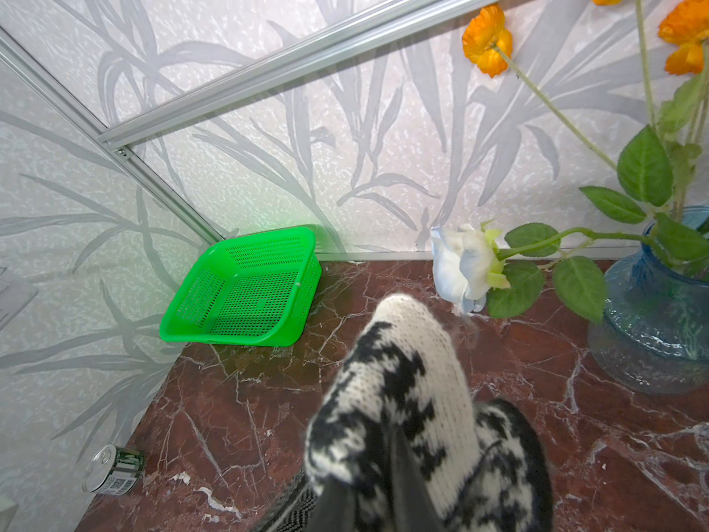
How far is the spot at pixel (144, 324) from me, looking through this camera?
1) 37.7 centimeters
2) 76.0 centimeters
2)
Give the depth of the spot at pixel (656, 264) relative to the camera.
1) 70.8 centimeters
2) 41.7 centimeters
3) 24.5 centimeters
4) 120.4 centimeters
3)
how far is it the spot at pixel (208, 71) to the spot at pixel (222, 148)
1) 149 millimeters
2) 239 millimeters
1)
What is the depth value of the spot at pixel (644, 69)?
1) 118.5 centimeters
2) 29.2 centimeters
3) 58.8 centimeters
2)
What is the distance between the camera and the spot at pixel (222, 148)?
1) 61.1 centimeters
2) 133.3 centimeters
1)
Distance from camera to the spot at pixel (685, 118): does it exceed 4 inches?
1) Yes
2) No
1)
